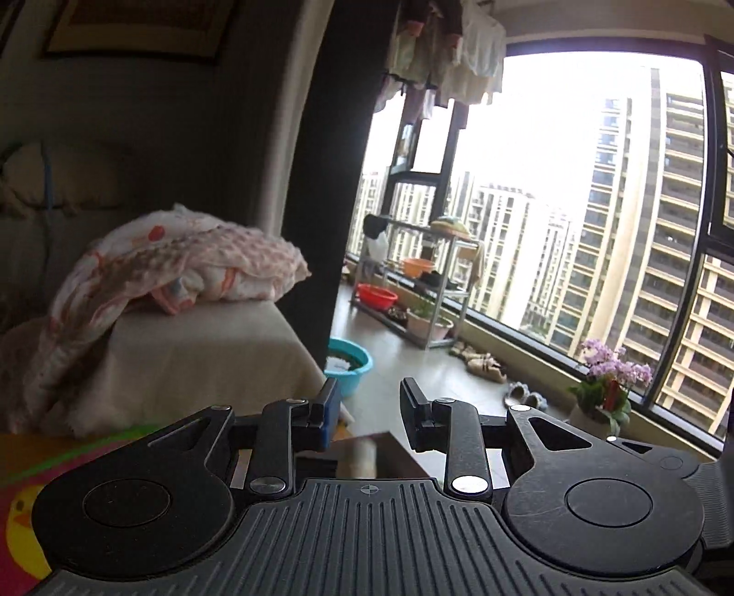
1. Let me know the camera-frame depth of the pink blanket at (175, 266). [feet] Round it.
1 foot
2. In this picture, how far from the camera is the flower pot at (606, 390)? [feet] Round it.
4 feet
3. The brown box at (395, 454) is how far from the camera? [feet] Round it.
1 foot
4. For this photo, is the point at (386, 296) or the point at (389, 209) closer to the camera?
The point at (386, 296)
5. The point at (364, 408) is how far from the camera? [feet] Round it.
5 feet
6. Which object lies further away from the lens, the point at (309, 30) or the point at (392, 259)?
The point at (392, 259)
